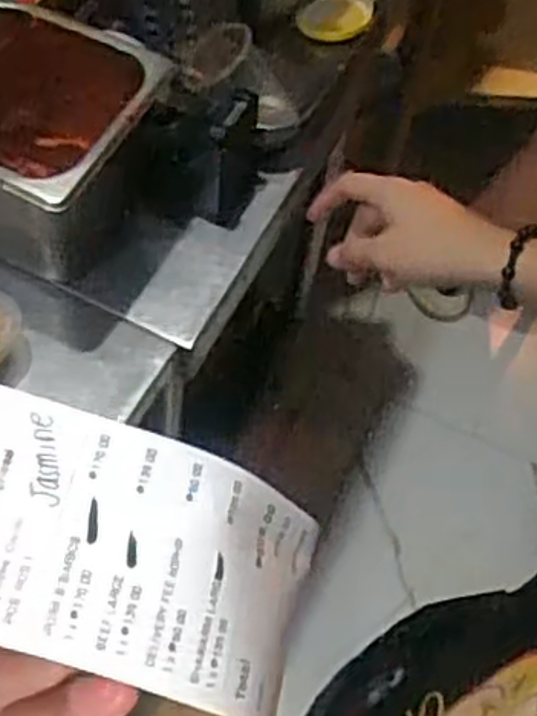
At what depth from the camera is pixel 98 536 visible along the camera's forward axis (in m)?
0.215

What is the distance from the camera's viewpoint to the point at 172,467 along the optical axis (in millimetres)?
227

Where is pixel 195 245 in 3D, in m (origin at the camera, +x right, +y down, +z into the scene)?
(-0.060, -0.092, 0.773)

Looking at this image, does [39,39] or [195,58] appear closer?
[39,39]

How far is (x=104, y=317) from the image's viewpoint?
2.411 feet

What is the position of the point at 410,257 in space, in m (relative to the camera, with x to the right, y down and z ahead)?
(0.085, -0.061, 0.588)

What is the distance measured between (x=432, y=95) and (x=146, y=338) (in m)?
0.712

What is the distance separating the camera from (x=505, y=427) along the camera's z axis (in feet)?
5.127

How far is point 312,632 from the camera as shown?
63.59 inches

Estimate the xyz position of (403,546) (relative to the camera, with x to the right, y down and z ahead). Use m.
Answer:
(0.209, 0.297, 1.552)

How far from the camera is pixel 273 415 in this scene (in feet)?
5.265

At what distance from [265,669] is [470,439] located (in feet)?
4.534

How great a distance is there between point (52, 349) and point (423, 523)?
98.0 cm

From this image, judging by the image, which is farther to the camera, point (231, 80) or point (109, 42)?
point (231, 80)

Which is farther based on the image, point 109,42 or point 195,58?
point 195,58

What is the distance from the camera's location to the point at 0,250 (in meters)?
0.729

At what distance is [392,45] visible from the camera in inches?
41.85

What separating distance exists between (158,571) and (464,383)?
1395 millimetres

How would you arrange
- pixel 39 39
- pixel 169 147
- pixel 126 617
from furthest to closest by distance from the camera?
pixel 169 147
pixel 39 39
pixel 126 617

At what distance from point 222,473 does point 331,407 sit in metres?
1.385

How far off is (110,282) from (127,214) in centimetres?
5.8

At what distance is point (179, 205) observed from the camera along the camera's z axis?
0.790 m

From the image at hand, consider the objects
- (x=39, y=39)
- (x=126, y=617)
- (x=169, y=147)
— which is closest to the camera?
(x=126, y=617)
